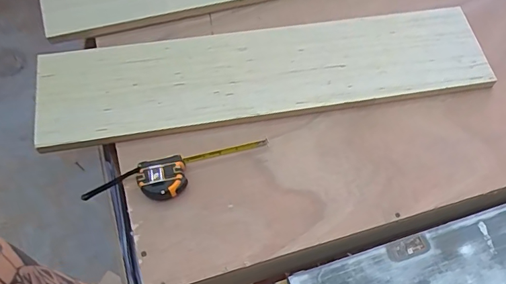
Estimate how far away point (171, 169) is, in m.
0.62
